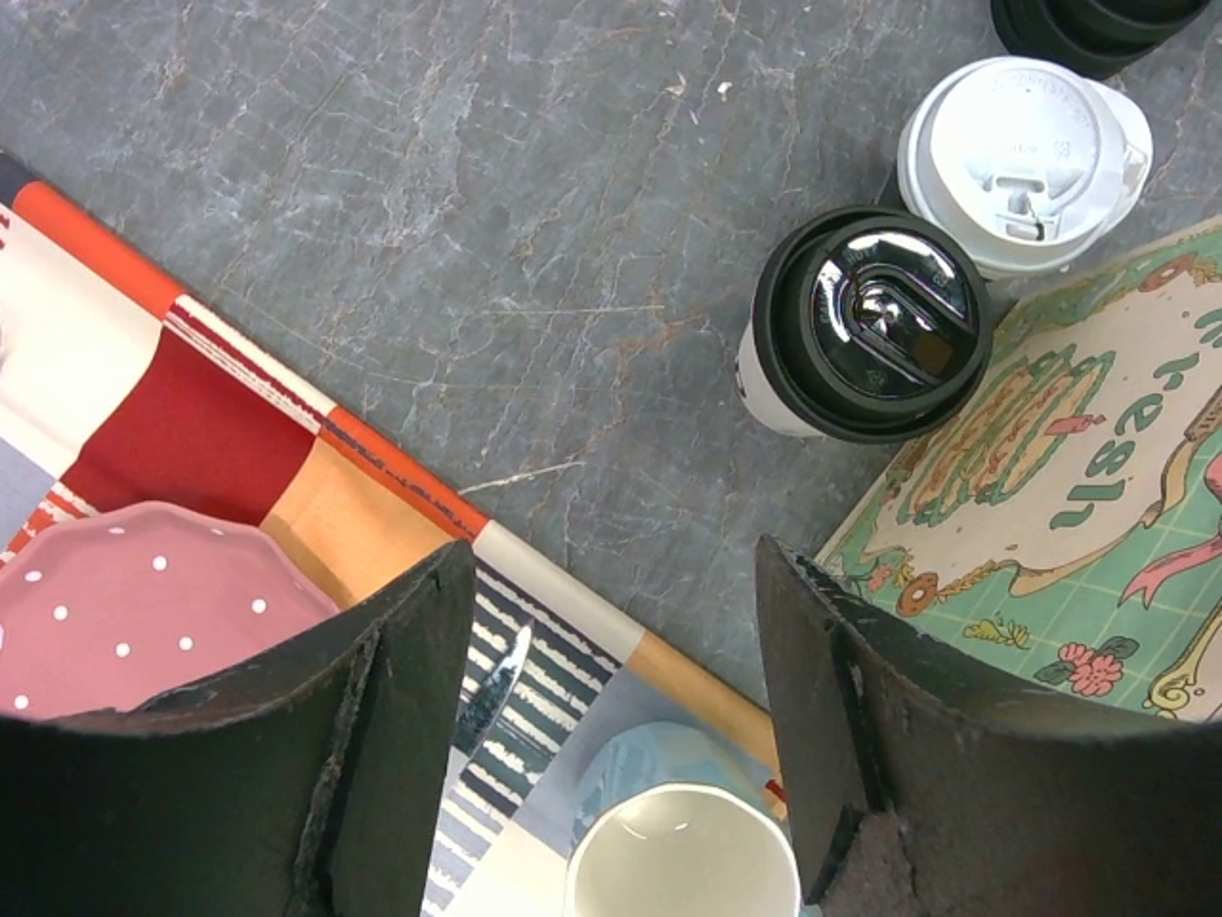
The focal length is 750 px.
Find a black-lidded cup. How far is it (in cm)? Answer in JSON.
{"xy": [867, 342], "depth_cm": 26.2}
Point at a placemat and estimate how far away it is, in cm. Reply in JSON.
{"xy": [138, 400], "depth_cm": 36.6}
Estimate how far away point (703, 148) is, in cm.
39.1
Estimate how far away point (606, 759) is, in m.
0.33
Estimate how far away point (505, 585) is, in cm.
36.5
